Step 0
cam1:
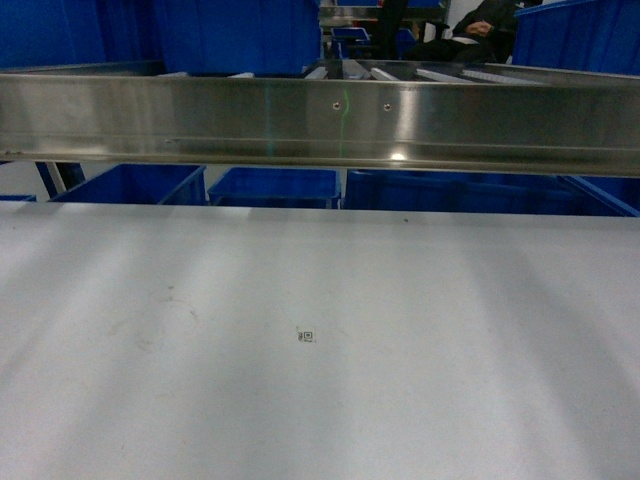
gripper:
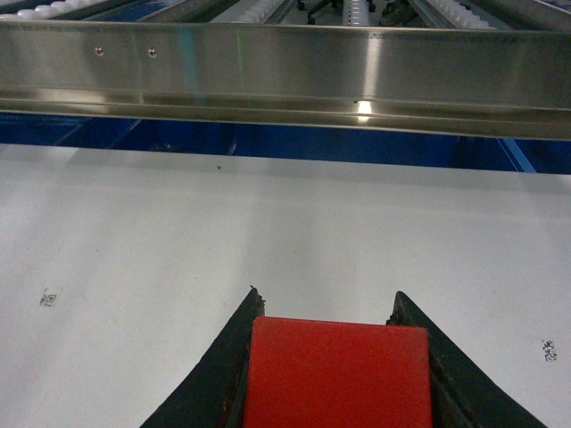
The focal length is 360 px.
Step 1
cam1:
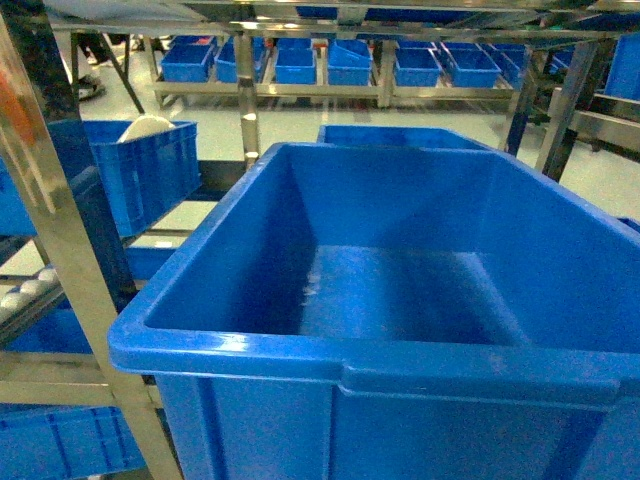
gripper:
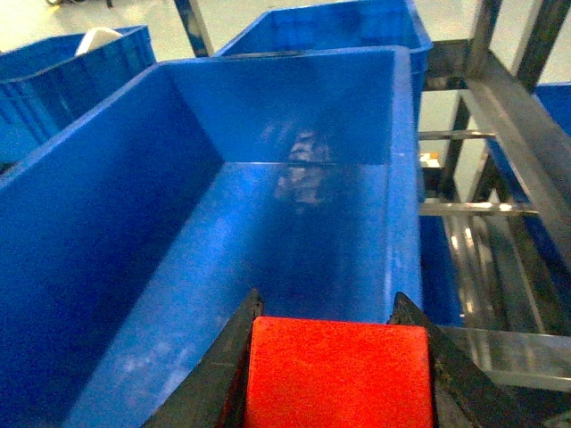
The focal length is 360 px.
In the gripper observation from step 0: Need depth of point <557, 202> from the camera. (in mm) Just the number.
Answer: 418
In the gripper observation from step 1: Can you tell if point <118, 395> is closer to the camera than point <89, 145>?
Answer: Yep
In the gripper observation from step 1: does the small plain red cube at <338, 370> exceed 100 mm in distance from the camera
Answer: Nope
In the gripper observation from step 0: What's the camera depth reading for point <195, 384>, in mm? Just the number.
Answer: 65
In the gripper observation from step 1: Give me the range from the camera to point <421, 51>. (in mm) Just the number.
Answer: 459
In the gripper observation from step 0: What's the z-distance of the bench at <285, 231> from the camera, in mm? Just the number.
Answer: 395
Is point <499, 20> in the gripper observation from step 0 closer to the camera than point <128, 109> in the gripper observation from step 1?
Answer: Nope
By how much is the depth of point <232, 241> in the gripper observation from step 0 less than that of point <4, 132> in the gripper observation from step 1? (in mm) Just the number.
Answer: 298
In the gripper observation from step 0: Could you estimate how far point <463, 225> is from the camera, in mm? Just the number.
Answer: 397
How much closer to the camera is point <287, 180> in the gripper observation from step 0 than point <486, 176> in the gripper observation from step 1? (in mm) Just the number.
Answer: 604
